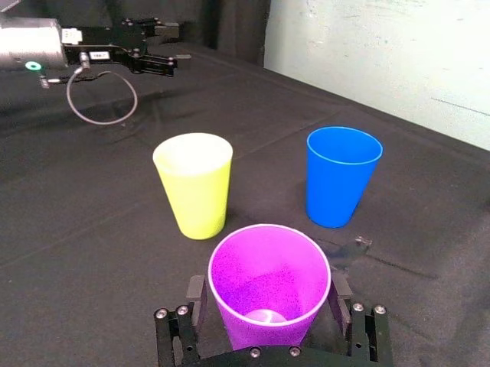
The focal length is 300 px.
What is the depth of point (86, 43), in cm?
35.9
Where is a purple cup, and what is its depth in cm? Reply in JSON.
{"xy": [269, 277], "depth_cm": 20.7}
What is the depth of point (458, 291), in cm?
24.0
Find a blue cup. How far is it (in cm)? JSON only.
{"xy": [344, 154], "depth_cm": 29.7}
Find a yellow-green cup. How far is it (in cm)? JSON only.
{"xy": [193, 162], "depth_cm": 27.9}
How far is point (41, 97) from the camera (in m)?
0.543
